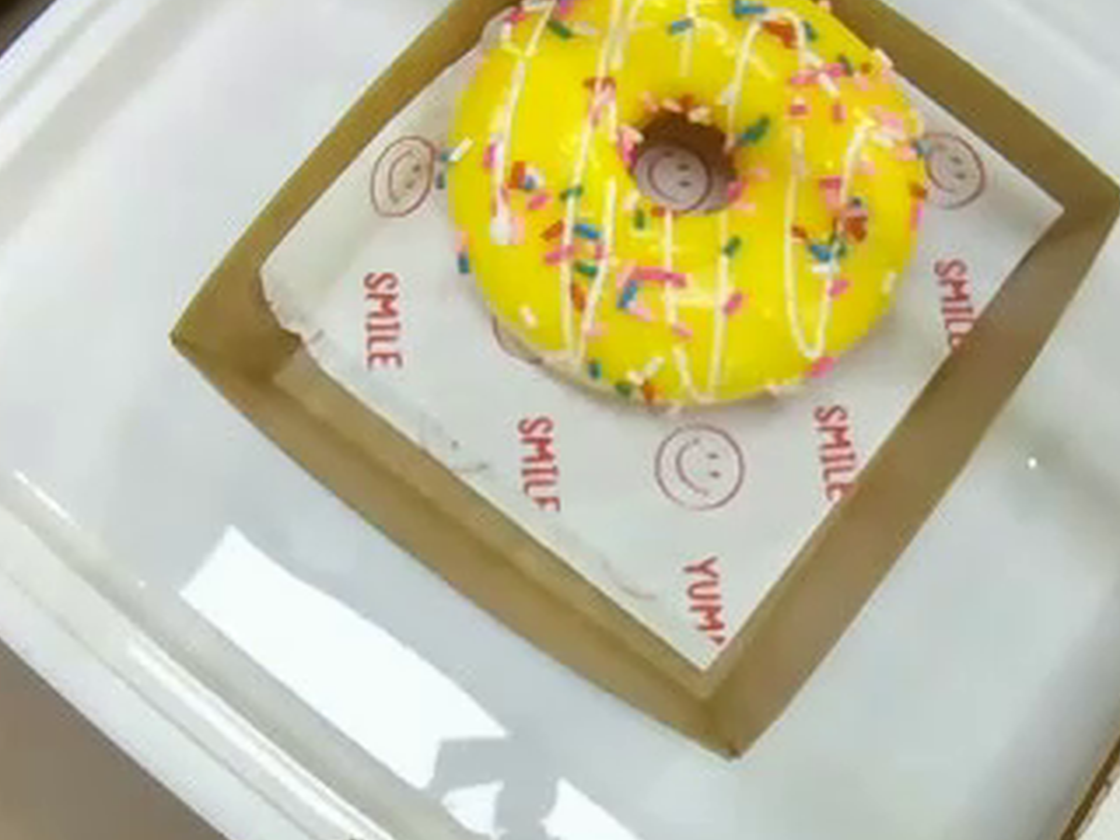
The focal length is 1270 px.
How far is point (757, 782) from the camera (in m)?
0.247
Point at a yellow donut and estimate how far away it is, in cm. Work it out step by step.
Pixel: (722, 299)
Opposite edges: (448, 173), (921, 187)
Size in the image = sqrt((921 - 448)^2 + (187 - 173)^2) = 473 px
True size: about 9.1 cm
Depth = focal length * true size / size in the image = 1270 * 9.1 / 473 = 24.4 cm
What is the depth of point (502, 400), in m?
0.251
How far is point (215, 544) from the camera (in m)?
0.238
